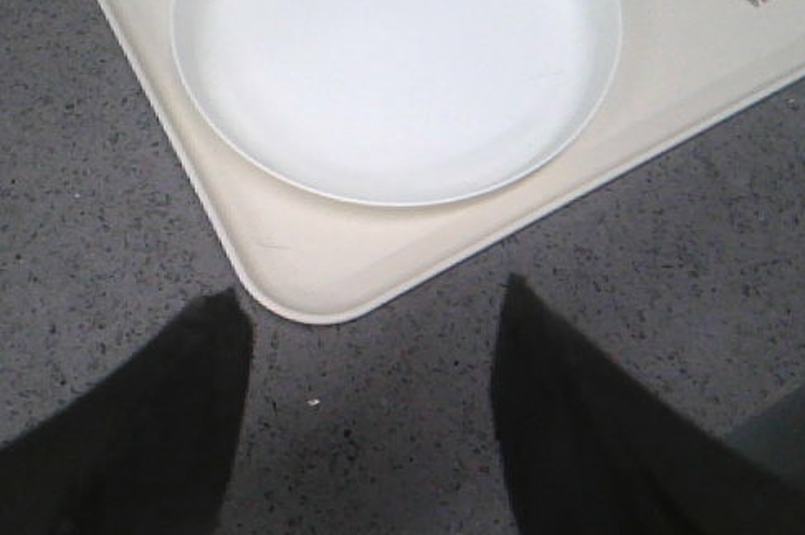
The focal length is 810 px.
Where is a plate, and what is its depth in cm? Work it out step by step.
Location: (397, 10)
Opposite edges: (172, 24), (620, 24)
Span in pixels = 620 − 172 = 448 px
True span ≈ 18.4 cm
Distance = focal length × true span / span in pixels = 810 × 18.4 / 448 = 33.3 cm
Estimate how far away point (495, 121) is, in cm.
32.9
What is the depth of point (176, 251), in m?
0.307
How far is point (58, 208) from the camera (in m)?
0.315
